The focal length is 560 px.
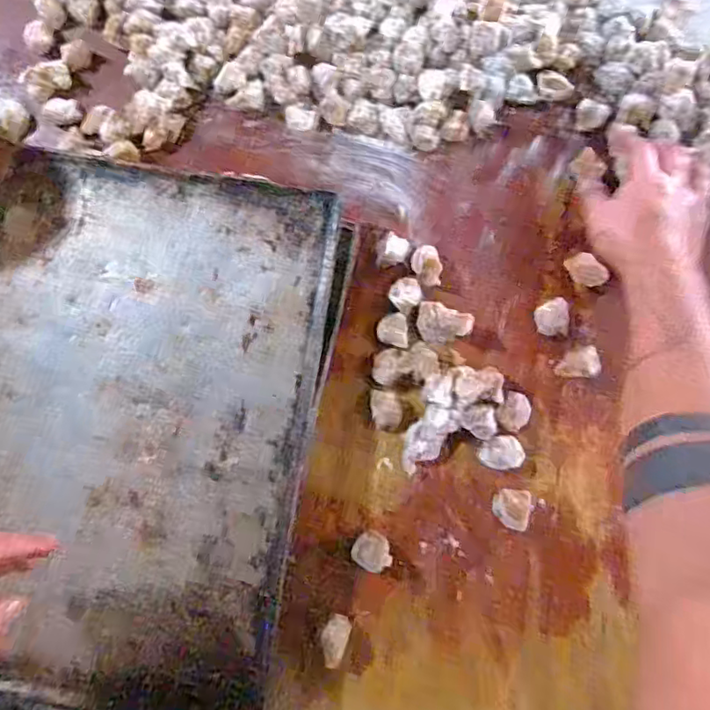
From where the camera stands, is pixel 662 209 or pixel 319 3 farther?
pixel 319 3

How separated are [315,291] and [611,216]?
28.1cm

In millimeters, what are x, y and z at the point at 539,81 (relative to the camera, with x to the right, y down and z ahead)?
(199, -295, 555)

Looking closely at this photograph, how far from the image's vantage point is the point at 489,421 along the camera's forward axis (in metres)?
0.53

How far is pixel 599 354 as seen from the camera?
539 mm

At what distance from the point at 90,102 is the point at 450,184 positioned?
40.5 cm

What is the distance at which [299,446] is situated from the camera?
519 mm

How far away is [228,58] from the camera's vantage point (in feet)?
1.85

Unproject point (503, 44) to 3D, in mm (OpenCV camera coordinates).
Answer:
(156, -327, 534)

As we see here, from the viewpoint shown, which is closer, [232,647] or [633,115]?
[232,647]

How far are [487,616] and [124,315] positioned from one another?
0.42 metres

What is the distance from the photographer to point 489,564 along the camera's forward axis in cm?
54.1

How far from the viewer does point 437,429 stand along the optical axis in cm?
54.0

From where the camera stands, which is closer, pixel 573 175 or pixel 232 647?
pixel 232 647

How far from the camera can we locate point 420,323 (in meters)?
0.54

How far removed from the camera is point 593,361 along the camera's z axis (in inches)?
20.71

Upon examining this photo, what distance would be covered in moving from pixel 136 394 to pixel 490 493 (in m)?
0.34

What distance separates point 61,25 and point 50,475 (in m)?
0.48

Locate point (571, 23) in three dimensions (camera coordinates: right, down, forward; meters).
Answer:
(0.236, -0.361, 0.550)

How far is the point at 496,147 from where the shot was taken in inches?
22.41

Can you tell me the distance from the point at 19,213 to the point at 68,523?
286 millimetres
